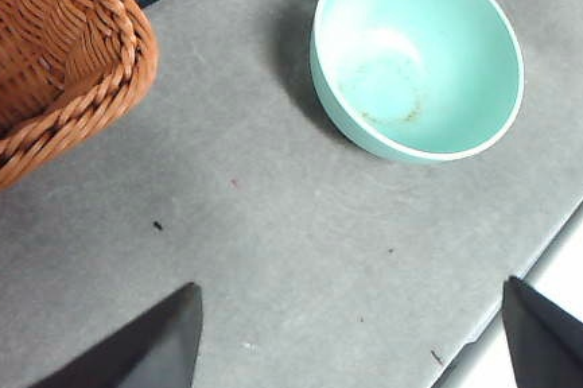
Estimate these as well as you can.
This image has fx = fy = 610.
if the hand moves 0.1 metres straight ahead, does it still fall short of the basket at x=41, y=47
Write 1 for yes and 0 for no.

1

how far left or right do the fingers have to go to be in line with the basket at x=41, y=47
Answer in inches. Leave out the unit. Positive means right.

-5.9

